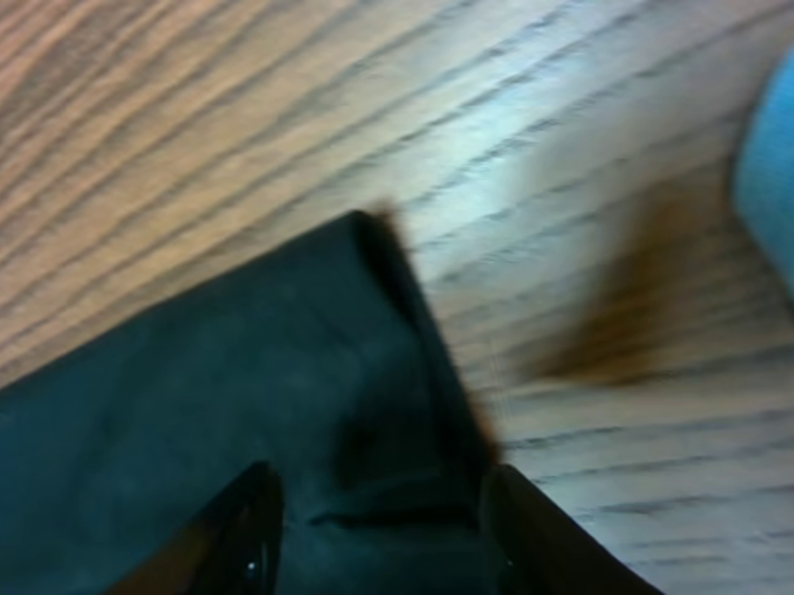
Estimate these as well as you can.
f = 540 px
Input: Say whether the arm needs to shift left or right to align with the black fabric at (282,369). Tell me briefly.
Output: The answer is left.
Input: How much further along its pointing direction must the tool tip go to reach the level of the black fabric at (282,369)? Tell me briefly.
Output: Still 43 millimetres.
